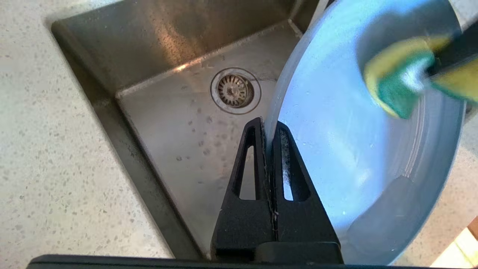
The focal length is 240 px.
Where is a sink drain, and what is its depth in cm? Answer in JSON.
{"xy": [234, 85], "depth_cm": 54.5}
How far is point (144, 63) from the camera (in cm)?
45.7
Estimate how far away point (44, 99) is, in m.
0.256
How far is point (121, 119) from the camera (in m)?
0.448
